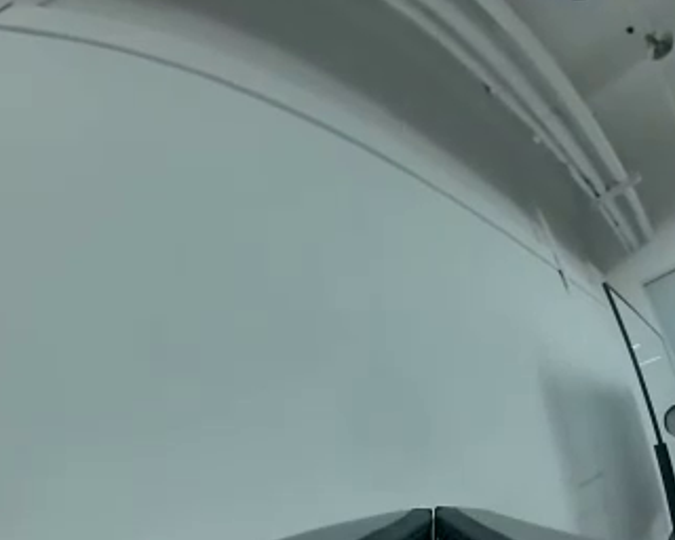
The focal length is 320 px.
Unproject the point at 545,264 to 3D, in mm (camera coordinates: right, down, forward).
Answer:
(1049, -69, 1429)

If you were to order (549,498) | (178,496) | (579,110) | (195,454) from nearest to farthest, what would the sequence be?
(178,496) < (195,454) < (549,498) < (579,110)

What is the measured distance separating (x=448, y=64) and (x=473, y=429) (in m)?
2.38

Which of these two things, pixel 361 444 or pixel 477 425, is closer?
pixel 361 444

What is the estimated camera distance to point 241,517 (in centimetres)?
36.7

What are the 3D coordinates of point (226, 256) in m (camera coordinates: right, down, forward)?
(-0.202, -0.028, 0.610)

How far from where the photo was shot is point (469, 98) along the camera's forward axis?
7.352ft

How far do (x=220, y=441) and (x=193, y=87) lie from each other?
33.46 inches

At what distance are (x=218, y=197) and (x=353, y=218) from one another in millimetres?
327

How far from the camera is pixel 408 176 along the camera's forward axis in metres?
1.13

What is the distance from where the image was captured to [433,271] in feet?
2.91

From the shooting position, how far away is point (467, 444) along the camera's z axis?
0.59 meters

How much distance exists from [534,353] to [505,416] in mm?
357

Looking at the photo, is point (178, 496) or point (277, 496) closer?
point (178, 496)

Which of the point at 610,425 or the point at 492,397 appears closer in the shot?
the point at 492,397

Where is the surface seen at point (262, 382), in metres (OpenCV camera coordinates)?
(-0.126, 0.175, 0.504)

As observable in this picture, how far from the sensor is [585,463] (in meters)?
0.73

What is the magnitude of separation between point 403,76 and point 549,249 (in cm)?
134.0

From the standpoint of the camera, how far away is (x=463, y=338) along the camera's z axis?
30.94 inches

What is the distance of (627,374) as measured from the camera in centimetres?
137.2

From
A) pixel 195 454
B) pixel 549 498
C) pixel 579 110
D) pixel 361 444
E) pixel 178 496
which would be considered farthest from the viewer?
pixel 579 110

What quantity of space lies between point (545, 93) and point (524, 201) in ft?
2.16

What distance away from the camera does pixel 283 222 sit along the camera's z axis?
0.72 meters
